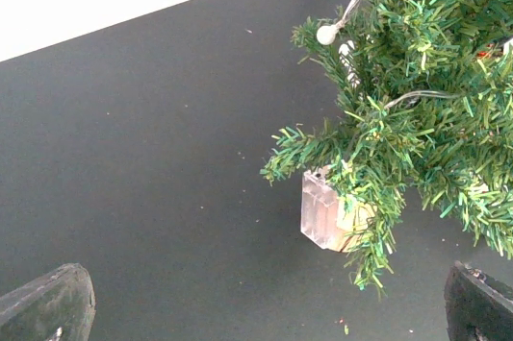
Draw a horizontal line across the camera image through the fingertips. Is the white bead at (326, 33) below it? No.
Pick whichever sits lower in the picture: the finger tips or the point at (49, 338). The point at (49, 338) is lower in the picture.
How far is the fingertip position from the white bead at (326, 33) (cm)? The straight-line distance between the gripper tips and the white bead at (326, 33) is 25.4 centimeters.
